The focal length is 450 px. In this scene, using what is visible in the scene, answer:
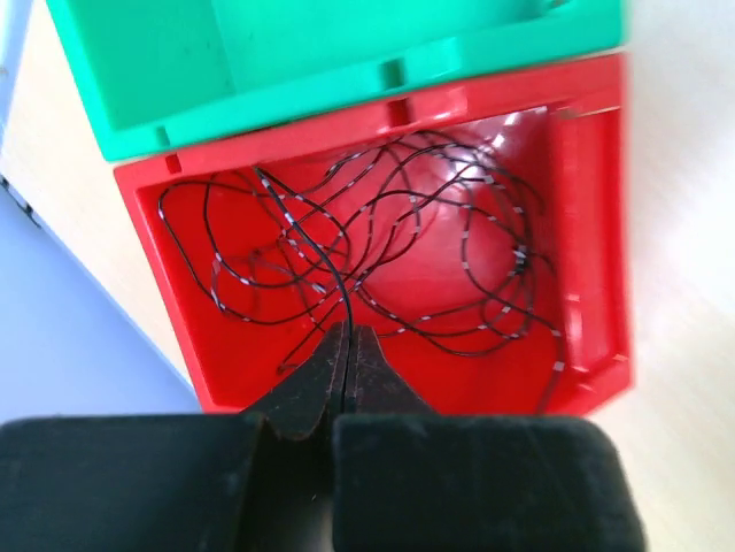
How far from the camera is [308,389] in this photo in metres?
0.090

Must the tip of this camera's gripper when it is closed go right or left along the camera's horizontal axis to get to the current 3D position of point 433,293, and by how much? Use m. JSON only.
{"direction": "right", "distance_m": 0.037}

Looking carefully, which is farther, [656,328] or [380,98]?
[656,328]

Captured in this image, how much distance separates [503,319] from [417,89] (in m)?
0.128

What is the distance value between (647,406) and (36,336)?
40.3 centimetres

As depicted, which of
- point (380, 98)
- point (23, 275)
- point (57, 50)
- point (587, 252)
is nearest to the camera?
point (380, 98)

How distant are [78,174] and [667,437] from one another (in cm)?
37.8

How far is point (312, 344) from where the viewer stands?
25.8 centimetres

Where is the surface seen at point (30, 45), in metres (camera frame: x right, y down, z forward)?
(-0.209, -0.145, 0.273)

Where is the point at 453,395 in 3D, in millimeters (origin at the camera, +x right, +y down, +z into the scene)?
(35, 47, 190)

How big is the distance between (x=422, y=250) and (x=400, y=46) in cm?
8.9

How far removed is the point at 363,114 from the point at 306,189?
0.353ft

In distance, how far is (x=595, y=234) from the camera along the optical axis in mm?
151

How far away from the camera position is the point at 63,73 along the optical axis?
27.1 centimetres

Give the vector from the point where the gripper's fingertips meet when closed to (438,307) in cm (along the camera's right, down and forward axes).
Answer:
(3.9, -0.4, 7.5)

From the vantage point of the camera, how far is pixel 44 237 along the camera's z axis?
38.2cm

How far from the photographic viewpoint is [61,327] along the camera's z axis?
35.2 cm

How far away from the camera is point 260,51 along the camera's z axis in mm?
210

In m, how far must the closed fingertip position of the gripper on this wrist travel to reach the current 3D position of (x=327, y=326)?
0.111

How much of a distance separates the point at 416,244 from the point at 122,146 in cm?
12.9

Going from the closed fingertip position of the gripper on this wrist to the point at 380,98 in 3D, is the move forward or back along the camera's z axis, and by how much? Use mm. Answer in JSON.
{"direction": "back", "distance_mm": 28}

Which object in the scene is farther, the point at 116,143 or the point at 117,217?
the point at 117,217

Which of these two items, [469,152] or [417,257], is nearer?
[469,152]

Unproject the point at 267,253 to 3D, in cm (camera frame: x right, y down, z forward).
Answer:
(-5.5, -1.5, 23.8)

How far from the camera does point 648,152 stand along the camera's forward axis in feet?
0.543

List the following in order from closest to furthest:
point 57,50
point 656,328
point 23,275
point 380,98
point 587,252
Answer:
point 380,98
point 587,252
point 656,328
point 57,50
point 23,275

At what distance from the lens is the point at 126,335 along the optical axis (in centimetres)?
37.9
